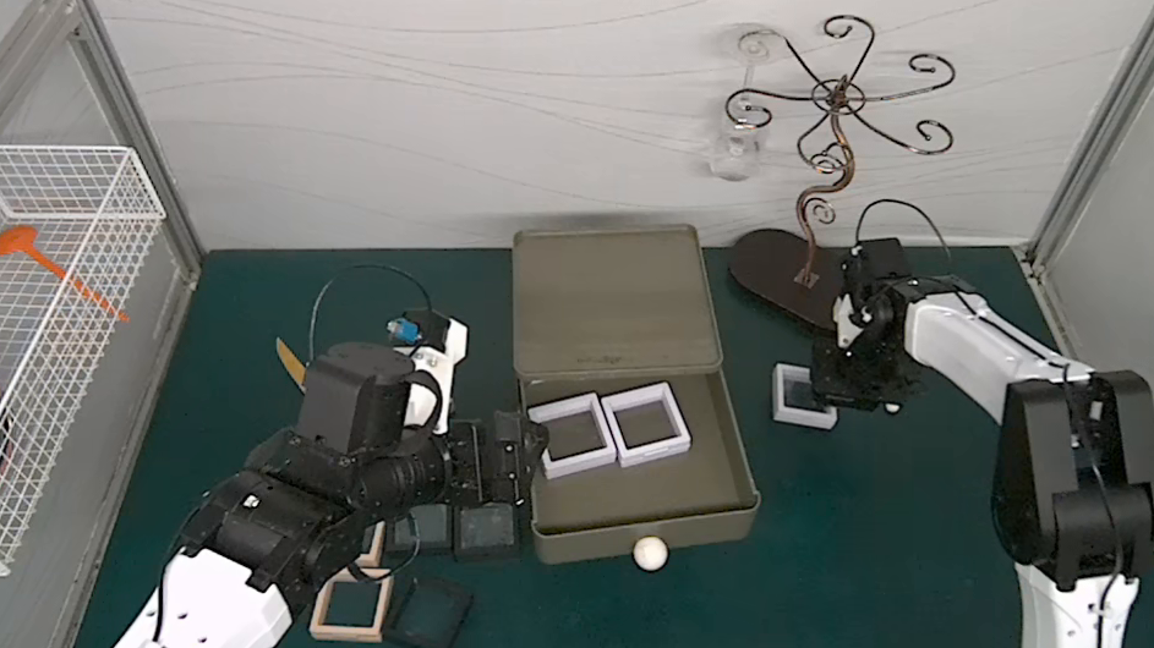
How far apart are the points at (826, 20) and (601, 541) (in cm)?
63.6
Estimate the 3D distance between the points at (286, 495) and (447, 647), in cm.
40.6
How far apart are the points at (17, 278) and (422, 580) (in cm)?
46.7
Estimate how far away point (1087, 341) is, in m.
1.202
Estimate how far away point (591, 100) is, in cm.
109.7
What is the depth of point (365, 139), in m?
1.123
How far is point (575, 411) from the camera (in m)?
0.877
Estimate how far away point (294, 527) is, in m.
0.516
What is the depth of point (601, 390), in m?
0.878
